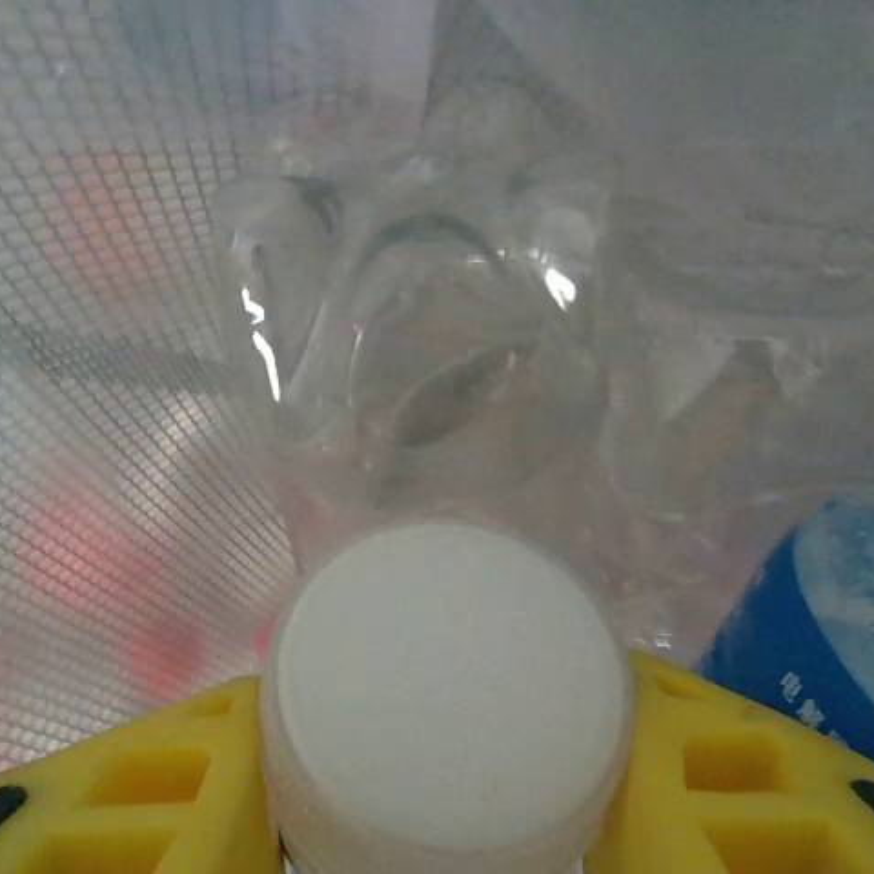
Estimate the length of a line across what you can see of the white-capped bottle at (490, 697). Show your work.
Actual span ~ 3.6 cm
Edge pixels: (261, 697), (632, 697)
Apparent span = 632 - 261 = 371 px
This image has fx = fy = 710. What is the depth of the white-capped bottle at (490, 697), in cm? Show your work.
Distance = focal length * actual span / apparent span = 710 * 3.6 / 371 = 6.9 cm
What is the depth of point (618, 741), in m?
0.069
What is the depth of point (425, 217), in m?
0.282
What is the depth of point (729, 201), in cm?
25.0
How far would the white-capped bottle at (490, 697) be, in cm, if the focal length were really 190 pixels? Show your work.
Distance = focal length * actual span / apparent span = 190 * 3.6 / 371 = 1.8 cm
